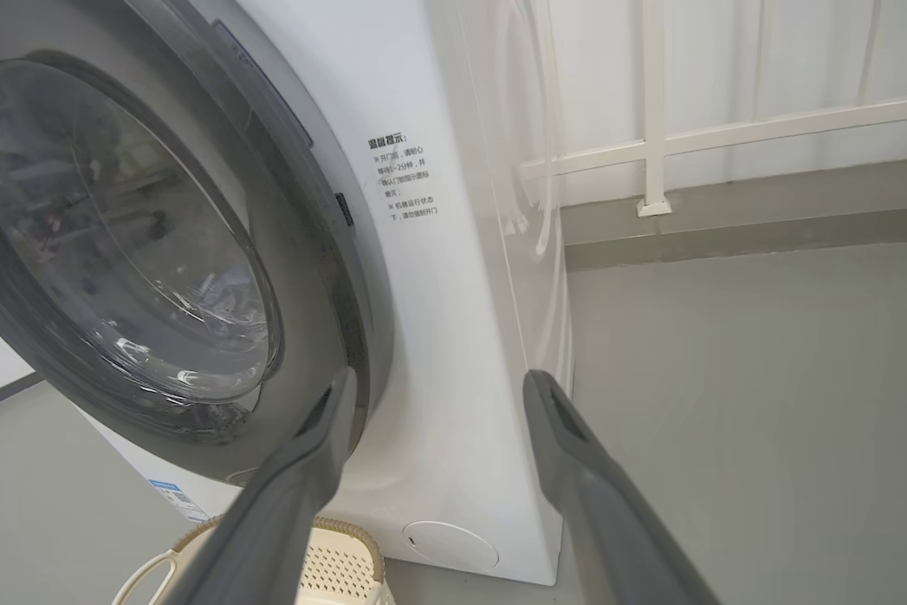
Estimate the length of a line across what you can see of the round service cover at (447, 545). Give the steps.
Real size ≈ 9.9 cm
Edges: (405, 537), (498, 555)
Size in pixels = √((498 − 405)² + (555 − 537)²) = 95 px
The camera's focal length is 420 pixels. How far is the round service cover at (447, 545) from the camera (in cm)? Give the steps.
Distance = focal length × real size ÷ size in pixels = 420 × 9.9 ÷ 95 = 43.8 cm
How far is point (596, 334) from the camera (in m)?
0.76
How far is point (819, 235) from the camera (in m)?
0.76
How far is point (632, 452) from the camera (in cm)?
54.7
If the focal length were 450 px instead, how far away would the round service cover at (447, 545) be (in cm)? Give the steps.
Distance = focal length × real size ÷ size in pixels = 450 × 9.9 ÷ 95 = 46.9 cm
